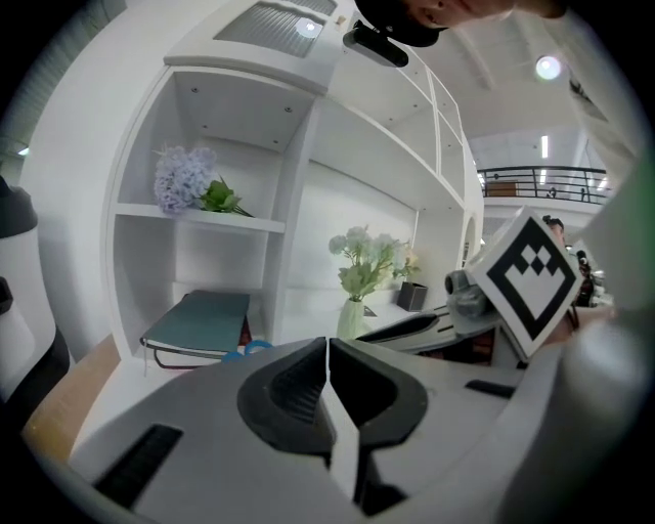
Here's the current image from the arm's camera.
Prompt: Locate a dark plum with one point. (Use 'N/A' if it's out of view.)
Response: N/A

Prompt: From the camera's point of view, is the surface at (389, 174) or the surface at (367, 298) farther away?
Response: The surface at (367, 298)

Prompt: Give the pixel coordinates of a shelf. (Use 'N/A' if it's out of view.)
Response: (215, 217)

